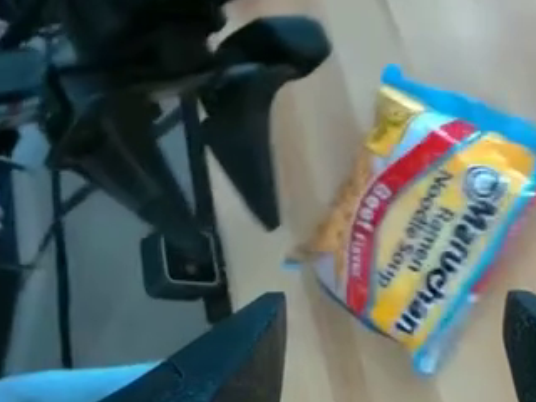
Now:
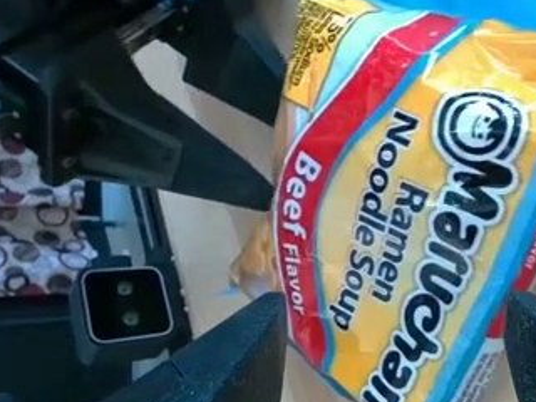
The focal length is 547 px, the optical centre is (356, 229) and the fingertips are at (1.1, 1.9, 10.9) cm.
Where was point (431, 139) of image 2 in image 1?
[459, 186]
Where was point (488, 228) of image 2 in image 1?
[481, 235]
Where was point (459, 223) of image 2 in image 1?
[467, 231]
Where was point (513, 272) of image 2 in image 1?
[493, 261]
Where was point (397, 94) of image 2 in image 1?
[442, 160]
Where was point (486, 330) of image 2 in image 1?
[472, 288]
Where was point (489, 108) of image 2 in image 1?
[492, 175]
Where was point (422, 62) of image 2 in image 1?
[457, 146]
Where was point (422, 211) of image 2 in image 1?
[449, 222]
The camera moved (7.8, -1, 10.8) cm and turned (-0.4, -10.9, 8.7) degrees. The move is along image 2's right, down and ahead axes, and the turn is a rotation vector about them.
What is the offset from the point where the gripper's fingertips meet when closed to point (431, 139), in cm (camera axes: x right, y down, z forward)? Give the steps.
Match in image 1: (459, 186)
Lens distortion: small
With the camera's turn undone = (459, 186) rotated by (0.4, 10.9, -8.7) degrees = (563, 156)
Shift in x = 563 - 431 = 132 px
Pixels from centre = 563 - 356 = 207 px
Depth = (focal length * move right - pixels from centre * move ahead) / shift = (547 * 7.8 - 207 * 10.8) / 132 = (4266.6 - 2235.6) / 132 = 2031 / 132 = 15.4 cm
Right of the camera = (x - centre x) * depth / focal length = (431 - 356) * 15.4 / 547 = 2.1 cm
Down from the camera = (y - centre y) * depth / focal length = (139 - 229) * 15.4 / 547 = -2.5 cm
Offset = (right, down, depth) - fingertips = (2.1, -2.5, 15.4) - (1.1, 1.9, 10.9) = (1.0, -4.4, 4.5) cm
Between the fingers? no
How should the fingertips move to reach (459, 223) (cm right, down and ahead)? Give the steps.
Match in image 1: (467, 231)
Lens distortion: small
With the camera's turn undone = (467, 231) rotated by (0.4, 10.9, -8.7) degrees = (579, 201)
Shift in x = 579 - 459 = 120 px
Pixels from centre = 579 - 356 = 223 px
Depth = (focal length * move right - pixels from centre * move ahead) / shift = (547 * 7.8 - 223 * 10.8) / 120 = (4266.6 - 2408.4) / 120 = 1858.2 / 120 = 15.5 cm
Right of the camera = (x - centre x) * depth / focal length = (459 - 356) * 15.5 / 547 = 2.9 cm
Down from the camera = (y - centre y) * depth / focal length = (223 - 229) * 15.5 / 547 = -0.2 cm
Offset = (right, down, depth) - fingertips = (2.9, -0.2, 15.5) - (1.1, 1.9, 10.9) = (1.8, -2.1, 4.6) cm
Between the fingers? no
